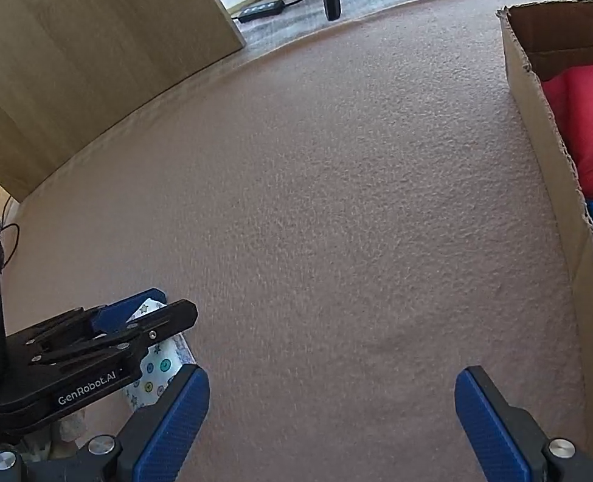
(1) Compare the depth of the spot at pixel 359,349 and the spot at pixel 405,161; which is closer to the camera?
Solution: the spot at pixel 359,349
(2) Compare the depth of the spot at pixel 235,461 and the spot at pixel 388,52; which is closer to the camera?
Solution: the spot at pixel 235,461
(3) Compare the depth of the spot at pixel 418,17 and the spot at pixel 73,401; which is closer to the camera?
Solution: the spot at pixel 73,401
(4) Work out how far the spot at pixel 366,249 is from the camera's viewpoint.
Solution: 20.9 centimeters
(5) Compute the norm of the vector from the spot at pixel 418,17 to the spot at pixel 366,249.
Solution: 23.4 centimeters
